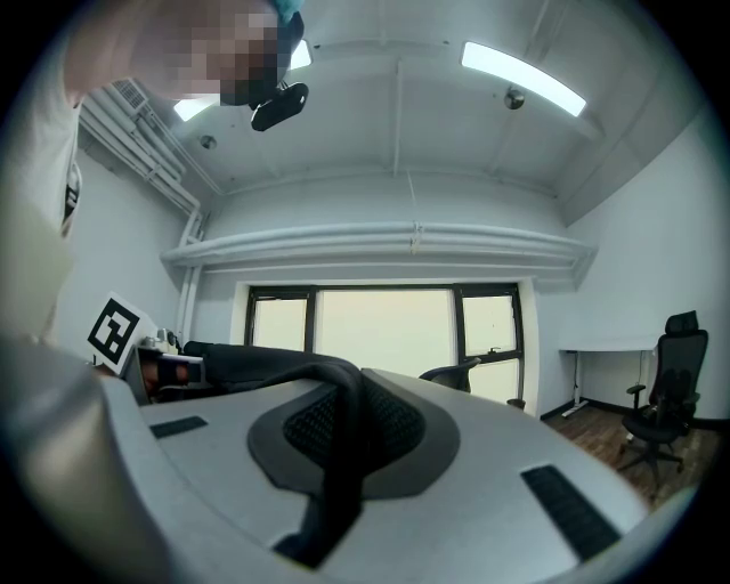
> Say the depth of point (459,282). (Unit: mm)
1821 millimeters.
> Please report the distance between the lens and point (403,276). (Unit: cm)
169.8 centimeters.
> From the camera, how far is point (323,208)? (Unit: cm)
179.7 centimeters.
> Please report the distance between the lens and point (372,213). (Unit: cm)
173.8 centimeters.
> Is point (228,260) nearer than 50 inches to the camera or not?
Nope.
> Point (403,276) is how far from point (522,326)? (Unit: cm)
167.2 centimeters.
